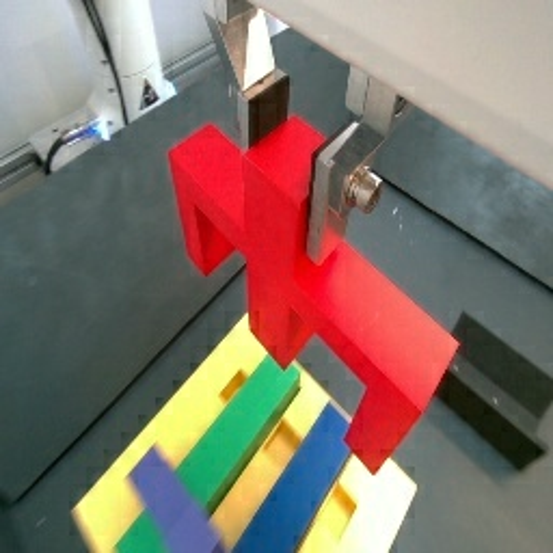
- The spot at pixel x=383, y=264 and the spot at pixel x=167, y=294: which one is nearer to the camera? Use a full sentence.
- The nearer to the camera, of the spot at pixel x=383, y=264 and the spot at pixel x=167, y=294, is the spot at pixel x=167, y=294.
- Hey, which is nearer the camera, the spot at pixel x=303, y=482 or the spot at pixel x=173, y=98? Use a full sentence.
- In the comparison between the spot at pixel x=303, y=482 and the spot at pixel x=173, y=98, the closer to the camera is the spot at pixel x=303, y=482.
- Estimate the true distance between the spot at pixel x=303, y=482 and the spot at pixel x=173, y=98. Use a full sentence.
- The vector from the spot at pixel x=303, y=482 to the spot at pixel x=173, y=98 has a length of 0.395 m.
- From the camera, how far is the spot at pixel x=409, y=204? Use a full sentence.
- The range from the camera to the spot at pixel x=409, y=204 is 0.598 m.
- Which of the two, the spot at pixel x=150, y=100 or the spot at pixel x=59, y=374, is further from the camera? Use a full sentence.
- Between the spot at pixel x=150, y=100 and the spot at pixel x=59, y=374, the more distant from the lens is the spot at pixel x=150, y=100.
